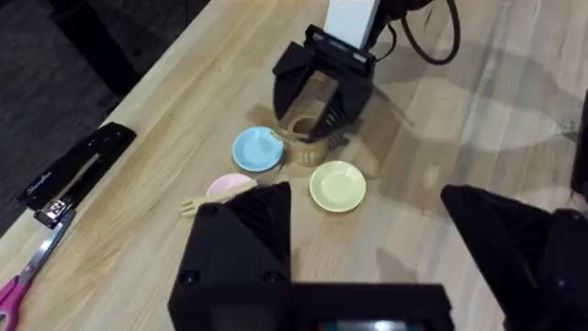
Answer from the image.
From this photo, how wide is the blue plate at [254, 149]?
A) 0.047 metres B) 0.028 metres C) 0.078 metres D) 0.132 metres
C
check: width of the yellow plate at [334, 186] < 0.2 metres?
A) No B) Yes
B
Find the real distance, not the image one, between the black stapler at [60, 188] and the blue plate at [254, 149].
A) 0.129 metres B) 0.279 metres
B
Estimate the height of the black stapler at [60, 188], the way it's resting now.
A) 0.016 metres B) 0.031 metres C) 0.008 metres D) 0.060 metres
D
